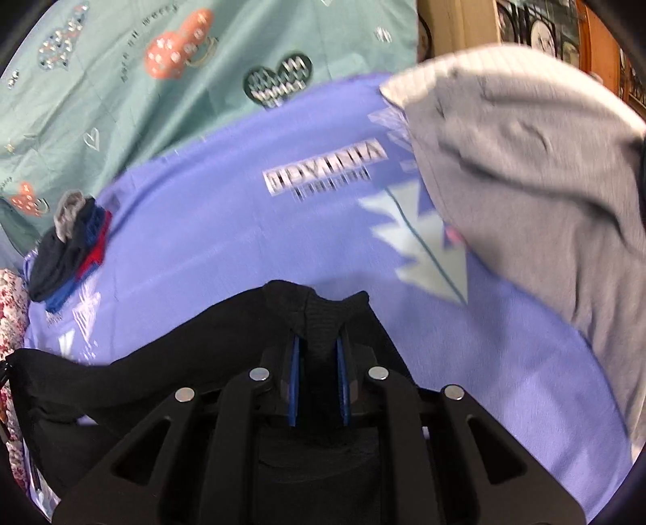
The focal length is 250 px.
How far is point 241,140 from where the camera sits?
35.0 centimetres

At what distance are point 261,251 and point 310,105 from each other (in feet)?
0.976

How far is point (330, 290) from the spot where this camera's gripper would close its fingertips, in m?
0.075

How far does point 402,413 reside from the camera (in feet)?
0.184

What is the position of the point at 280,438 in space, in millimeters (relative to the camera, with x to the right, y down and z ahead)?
(-22, 96, 110)

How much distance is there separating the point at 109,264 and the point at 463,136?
0.495 m

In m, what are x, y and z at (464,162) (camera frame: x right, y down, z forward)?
(0.146, -0.103, 0.205)

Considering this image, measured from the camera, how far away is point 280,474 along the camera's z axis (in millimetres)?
99

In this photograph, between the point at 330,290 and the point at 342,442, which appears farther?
the point at 330,290

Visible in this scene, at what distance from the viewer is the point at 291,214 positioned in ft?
0.877

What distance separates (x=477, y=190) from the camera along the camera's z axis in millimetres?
194

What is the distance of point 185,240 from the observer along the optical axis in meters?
0.273

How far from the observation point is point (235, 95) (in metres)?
0.398

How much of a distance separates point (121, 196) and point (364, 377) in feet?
1.717

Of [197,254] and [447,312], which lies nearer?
[447,312]

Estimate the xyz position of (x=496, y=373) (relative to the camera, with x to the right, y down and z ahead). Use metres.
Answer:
(0.125, 0.078, 0.130)

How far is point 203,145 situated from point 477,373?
474mm

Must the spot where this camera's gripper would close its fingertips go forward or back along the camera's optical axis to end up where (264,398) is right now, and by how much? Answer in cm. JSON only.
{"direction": "back", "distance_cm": 6.2}

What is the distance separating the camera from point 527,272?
5.99 inches

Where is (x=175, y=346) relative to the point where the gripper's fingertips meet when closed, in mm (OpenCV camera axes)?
(-98, 18, 9)

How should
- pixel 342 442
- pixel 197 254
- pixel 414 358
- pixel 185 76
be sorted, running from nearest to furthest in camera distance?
pixel 342 442
pixel 414 358
pixel 197 254
pixel 185 76

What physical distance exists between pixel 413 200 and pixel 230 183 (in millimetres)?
237

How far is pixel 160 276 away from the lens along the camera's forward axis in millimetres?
250

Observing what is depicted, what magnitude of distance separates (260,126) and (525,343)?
17.63 inches

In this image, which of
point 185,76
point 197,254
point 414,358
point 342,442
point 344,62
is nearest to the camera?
point 342,442

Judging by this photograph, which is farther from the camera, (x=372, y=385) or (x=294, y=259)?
(x=294, y=259)

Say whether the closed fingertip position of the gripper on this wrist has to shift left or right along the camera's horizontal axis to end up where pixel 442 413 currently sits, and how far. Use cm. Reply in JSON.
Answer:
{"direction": "right", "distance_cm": 3.5}
